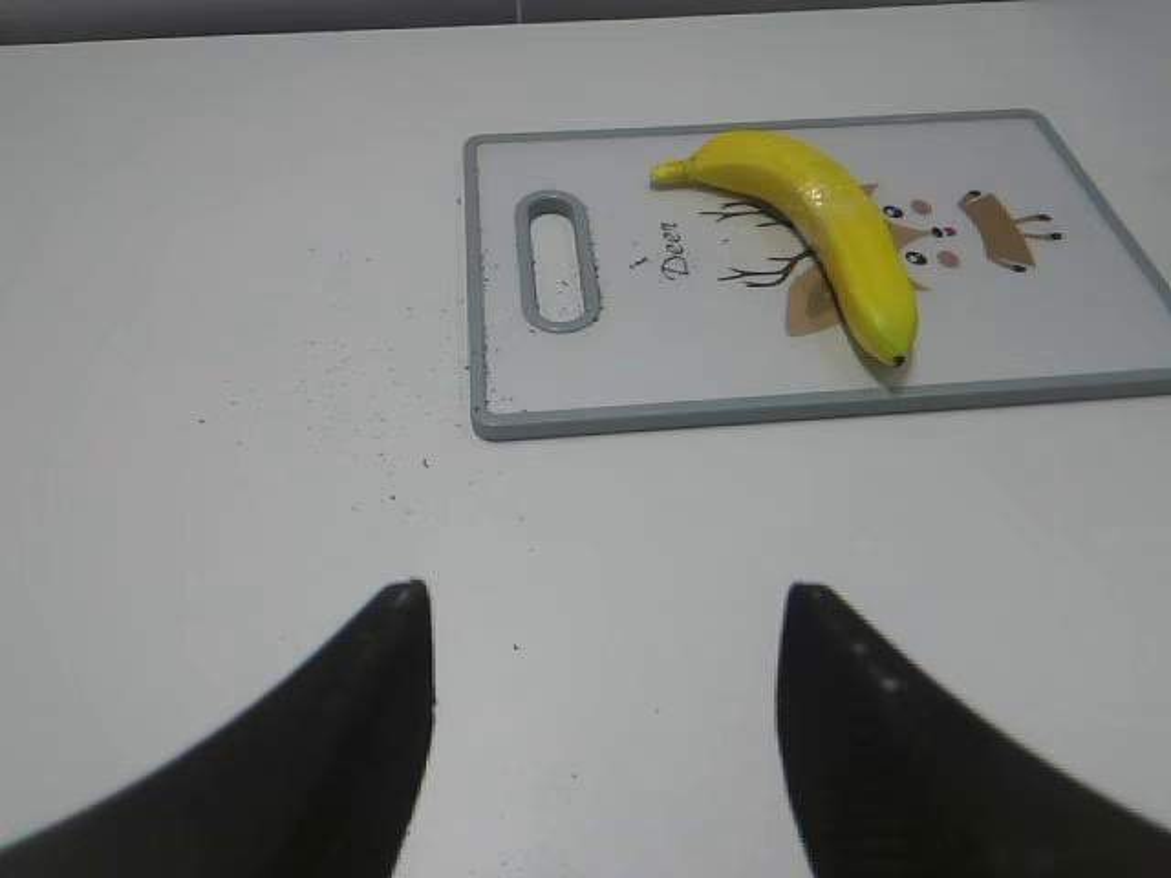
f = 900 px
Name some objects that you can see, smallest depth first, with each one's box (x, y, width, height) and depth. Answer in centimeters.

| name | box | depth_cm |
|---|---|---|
| yellow banana | [651, 132, 268, 234] | 44.1 |
| gray cutting board | [465, 110, 706, 329] | 45.2 |

